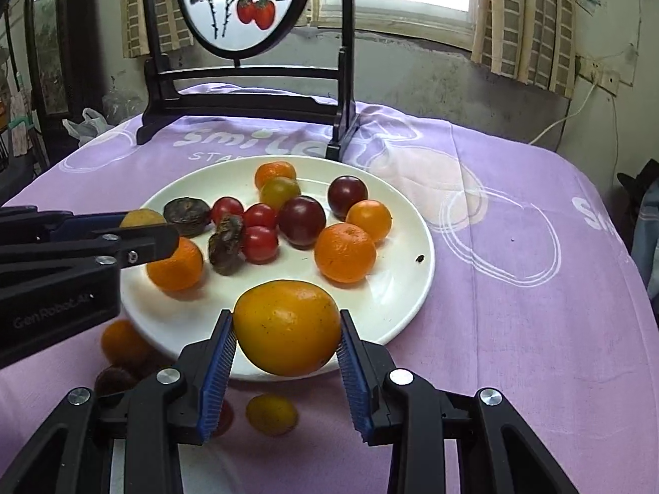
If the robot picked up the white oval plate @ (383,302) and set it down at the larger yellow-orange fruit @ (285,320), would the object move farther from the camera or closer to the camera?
Closer
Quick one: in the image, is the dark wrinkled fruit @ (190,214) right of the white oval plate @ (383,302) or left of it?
Left
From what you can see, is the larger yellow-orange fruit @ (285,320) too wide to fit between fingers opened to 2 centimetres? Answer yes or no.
Yes
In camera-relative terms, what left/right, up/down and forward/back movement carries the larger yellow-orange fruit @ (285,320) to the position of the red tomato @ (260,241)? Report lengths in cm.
1.9 centimetres left, 2.5 centimetres up, 14.1 centimetres forward
